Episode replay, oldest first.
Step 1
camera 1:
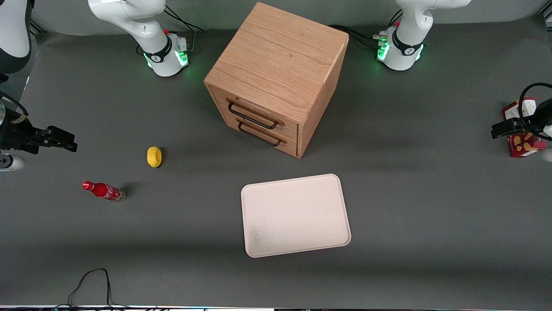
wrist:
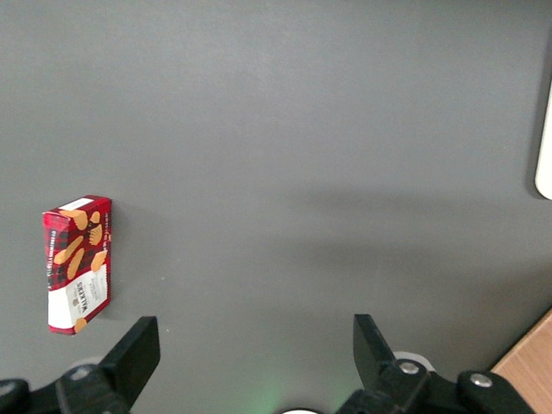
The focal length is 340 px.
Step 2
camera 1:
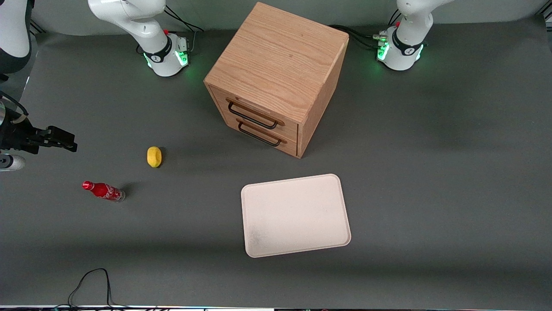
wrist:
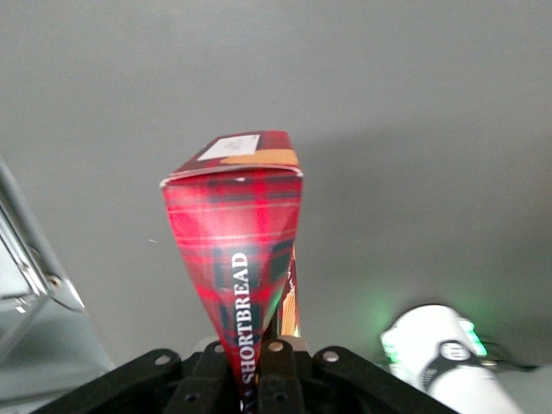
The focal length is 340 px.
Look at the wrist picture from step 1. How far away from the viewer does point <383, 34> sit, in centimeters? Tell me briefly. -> It's about 46.2 cm away.
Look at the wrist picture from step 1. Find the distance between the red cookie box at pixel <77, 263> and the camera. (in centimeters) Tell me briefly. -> Approximately 53.7 cm.
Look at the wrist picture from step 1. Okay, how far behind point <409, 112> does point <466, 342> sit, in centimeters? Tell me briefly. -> My estimate is 10.9 cm.
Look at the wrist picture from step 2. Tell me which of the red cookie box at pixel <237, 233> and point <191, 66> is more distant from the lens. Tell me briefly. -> That's point <191, 66>.
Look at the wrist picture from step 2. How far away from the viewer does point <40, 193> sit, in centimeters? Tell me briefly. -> About 54.9 cm.
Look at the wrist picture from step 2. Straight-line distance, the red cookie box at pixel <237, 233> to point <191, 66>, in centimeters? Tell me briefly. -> Best guess: 45.0 cm.
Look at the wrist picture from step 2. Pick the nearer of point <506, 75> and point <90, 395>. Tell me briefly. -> Point <90, 395> is the nearer one.
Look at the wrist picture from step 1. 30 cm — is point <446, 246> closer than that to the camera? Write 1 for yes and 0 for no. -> 0
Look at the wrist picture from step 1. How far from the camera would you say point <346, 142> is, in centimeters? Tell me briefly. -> Somewhere near 51.0 cm.
